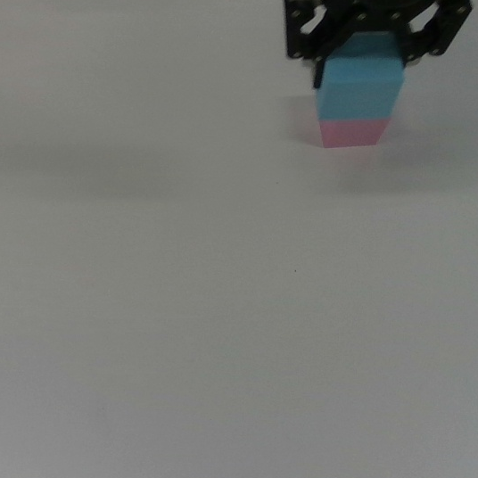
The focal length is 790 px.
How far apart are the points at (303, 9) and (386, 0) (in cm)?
6.6
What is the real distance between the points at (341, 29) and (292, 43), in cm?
4.0
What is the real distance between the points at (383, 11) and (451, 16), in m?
0.053
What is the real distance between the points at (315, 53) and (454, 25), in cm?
10.6
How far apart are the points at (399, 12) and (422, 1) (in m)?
0.019
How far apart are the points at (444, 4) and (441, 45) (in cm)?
3.7
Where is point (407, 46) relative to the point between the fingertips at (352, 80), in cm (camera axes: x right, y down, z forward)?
2.9, -1.7, -5.5
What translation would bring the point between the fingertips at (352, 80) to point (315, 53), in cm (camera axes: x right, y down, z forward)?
-4.3, -1.4, -4.7
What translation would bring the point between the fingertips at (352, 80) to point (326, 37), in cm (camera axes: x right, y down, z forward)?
-3.7, -2.3, -6.1
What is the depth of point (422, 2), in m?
0.596
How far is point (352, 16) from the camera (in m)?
0.602
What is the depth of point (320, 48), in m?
0.641
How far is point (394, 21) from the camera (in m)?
0.603
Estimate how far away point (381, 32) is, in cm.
62.6
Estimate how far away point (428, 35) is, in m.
0.644
